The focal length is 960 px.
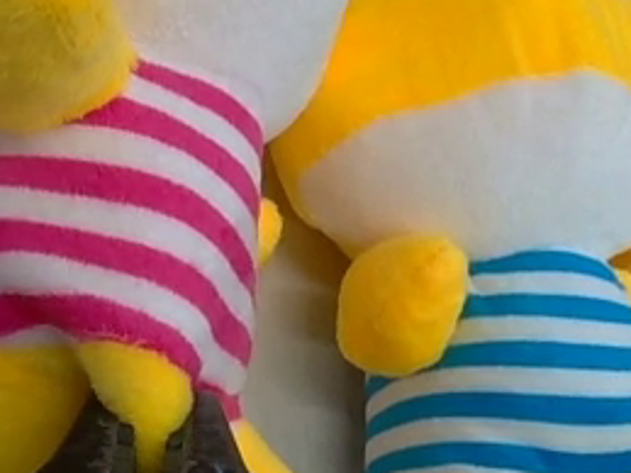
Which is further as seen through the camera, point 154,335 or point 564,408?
point 564,408

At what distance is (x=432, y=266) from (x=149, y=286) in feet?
0.32

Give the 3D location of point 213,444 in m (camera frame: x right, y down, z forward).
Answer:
(-0.012, 0.025, 0.111)

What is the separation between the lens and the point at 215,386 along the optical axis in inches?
5.49

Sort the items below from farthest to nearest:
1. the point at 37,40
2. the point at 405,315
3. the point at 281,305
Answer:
the point at 281,305 → the point at 405,315 → the point at 37,40

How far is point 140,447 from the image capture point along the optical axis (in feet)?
0.36

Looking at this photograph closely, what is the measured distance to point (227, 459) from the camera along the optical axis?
0.11 metres

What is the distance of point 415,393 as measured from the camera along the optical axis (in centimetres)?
22.4

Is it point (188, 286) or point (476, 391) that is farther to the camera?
point (476, 391)

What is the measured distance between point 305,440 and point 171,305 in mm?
122

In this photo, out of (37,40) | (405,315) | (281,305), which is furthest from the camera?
(281,305)

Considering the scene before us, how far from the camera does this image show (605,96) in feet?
0.77

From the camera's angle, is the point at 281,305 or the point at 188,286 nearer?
the point at 188,286

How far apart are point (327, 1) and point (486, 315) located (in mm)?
89

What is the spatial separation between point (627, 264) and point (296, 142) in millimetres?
128

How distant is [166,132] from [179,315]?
0.03 metres

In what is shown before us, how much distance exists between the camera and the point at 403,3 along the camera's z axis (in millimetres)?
238

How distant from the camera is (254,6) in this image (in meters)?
0.16

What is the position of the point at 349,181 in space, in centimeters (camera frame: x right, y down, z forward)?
(0.7, -1.3, 23.0)

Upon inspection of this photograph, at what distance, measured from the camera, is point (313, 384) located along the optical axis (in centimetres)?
25.3

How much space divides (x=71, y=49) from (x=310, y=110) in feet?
0.35

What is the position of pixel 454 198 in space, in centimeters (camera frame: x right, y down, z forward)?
(3.1, -0.8, 22.5)

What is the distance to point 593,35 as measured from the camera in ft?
0.78
